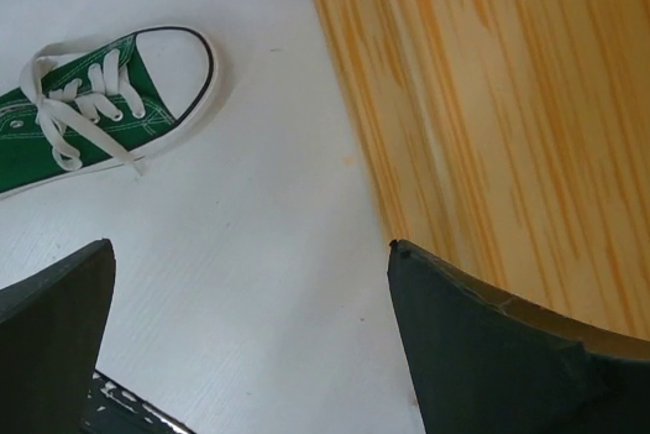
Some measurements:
With respect to the gripper tips, the lateral displacement of the green sneaker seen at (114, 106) is 10.1cm to the left.
Along the tool axis, the green sneaker sits beyond the tool tip by 19.0cm.
